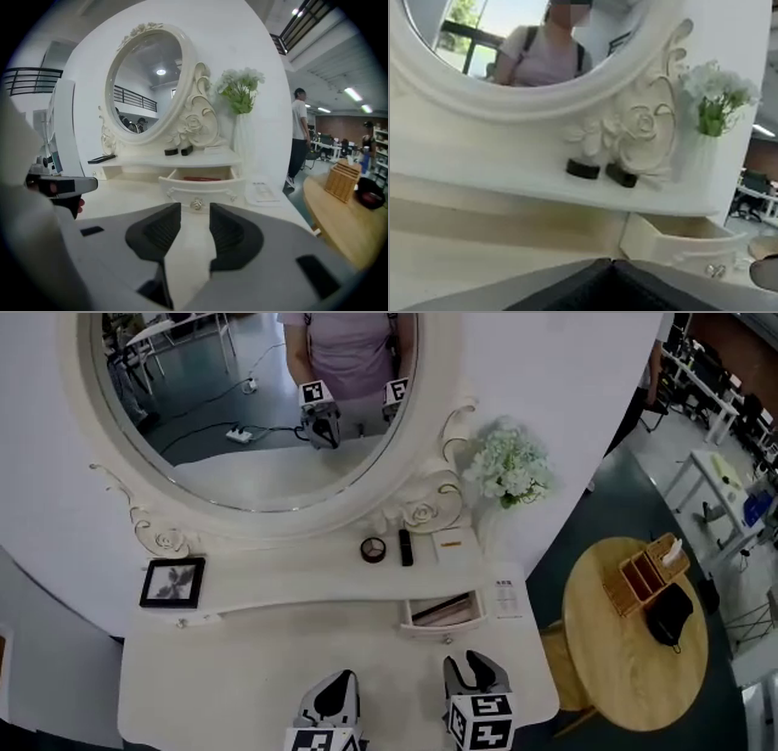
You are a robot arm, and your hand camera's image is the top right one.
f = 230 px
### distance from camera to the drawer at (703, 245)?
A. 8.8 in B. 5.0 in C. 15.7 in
A

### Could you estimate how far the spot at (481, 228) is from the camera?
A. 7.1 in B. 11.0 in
B

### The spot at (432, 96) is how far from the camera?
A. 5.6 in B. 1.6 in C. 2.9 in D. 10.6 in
D

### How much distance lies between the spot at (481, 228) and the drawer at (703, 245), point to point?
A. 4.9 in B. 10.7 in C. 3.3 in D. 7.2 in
B

